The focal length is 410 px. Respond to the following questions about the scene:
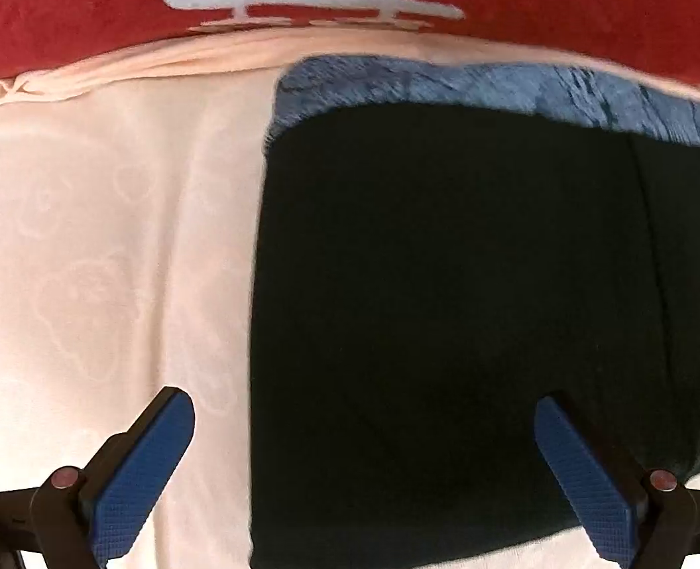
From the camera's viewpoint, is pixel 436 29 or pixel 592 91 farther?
pixel 436 29

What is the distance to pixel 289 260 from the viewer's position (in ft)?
0.453

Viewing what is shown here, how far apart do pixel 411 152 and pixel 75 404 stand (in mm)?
223

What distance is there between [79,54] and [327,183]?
20.4cm

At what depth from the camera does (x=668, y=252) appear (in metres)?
0.133

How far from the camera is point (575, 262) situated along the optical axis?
0.434 feet

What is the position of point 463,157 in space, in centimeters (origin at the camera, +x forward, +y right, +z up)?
(13.7, 4.0, 4.5)

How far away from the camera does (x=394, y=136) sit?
0.455 feet

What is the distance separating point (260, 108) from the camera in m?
0.225

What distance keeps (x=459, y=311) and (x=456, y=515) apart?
0.066m

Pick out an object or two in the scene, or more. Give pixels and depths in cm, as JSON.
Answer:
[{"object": "peach towel", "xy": [27, 285], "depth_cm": 19.8}, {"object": "blue patterned waistband", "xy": [524, 96], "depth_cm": 13.9}, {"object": "black pants", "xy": [491, 318], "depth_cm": 12.8}]

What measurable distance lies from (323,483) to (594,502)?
7.9cm

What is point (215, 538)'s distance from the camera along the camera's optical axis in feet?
0.597

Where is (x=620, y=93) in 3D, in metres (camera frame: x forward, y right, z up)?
(0.143, 0.125, 0.087)

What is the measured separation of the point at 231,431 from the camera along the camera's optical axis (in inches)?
7.91

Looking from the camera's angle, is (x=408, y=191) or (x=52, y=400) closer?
(x=408, y=191)

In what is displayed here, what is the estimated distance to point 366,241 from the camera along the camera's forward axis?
0.134 m
